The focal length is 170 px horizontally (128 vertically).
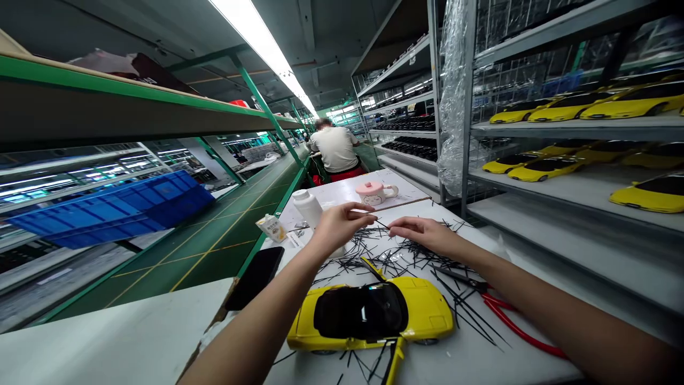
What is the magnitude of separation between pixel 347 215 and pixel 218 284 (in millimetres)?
434

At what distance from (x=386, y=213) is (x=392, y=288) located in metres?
0.305

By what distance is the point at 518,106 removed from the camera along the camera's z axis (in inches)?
23.38

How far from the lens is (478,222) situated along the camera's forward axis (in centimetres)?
94.1

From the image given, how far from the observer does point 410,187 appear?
69.4cm

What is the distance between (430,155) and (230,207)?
5.096 feet

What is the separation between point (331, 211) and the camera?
10.29 inches

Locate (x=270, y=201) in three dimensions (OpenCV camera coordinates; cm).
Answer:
(-47.9, 7.5, 102.8)

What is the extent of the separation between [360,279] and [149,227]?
1283 mm

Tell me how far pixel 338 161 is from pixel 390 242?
4.726 feet

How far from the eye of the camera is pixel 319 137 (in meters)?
1.625

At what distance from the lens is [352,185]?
887 millimetres

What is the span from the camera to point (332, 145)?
1.613 meters

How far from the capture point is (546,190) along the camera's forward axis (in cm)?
57.1

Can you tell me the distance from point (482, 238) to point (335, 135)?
4.951 ft

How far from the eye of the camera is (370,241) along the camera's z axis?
0.442m

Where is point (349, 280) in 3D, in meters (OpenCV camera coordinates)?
(0.000, 0.242, 0.351)

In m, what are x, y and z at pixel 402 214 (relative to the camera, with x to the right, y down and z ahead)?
(0.167, 0.091, 0.532)
